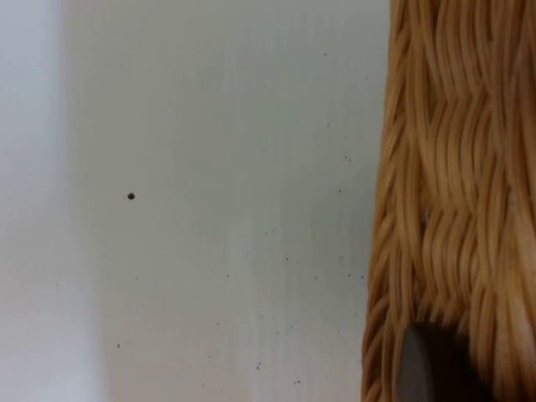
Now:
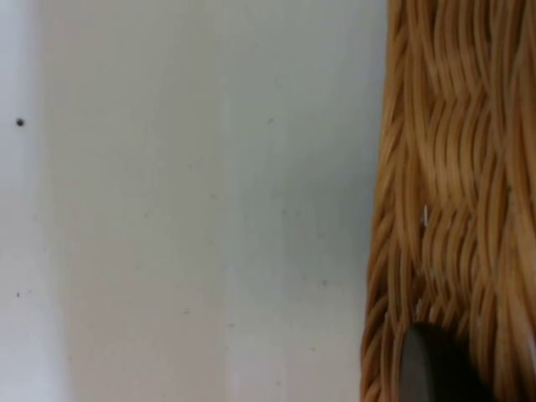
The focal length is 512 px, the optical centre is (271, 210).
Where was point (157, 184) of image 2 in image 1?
[237, 250]
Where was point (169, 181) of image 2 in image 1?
[247, 247]
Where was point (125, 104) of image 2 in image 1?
[214, 180]
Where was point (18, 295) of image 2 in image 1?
[118, 345]
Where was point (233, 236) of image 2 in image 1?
[301, 298]
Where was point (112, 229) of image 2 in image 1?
[198, 289]
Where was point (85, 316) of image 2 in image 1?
[172, 366]
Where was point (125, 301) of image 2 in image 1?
[206, 354]
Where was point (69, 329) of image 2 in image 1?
[159, 377]
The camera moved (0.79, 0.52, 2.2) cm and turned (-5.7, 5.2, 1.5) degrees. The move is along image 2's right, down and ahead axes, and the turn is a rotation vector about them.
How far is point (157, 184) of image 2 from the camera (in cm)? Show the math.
Match in image 1: (237, 250)
Lens distortion: small
With the camera's turn undone = (237, 250) rotated by (5.7, -5.2, -1.5) degrees = (190, 201)
Disparity in x = 190 − 157 = 33 px
Pixels from centre = 190 − 271 = -81 px
Depth = (focal length × move right − pixels from centre × move ahead) / disparity = (512 × 0.79 − (-81) × 2.2) / 33 = (404.48 − (-178.2)) / 33 = 582.68 / 33 = 17.7 cm
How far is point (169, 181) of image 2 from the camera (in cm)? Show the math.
Match in image 1: (247, 247)
Lens distortion: small
With the camera's turn undone = (247, 247) rotated by (5.7, -5.2, -1.5) degrees = (200, 197)
Disparity in x = 200 − 169 = 31 px
Pixels from centre = 200 − 271 = -71 px
Depth = (focal length × move right − pixels from centre × move ahead) / disparity = (512 × 0.79 − (-71) × 2.2) / 31 = (404.48 − (-156.2)) / 31 = 560.68 / 31 = 18.1 cm
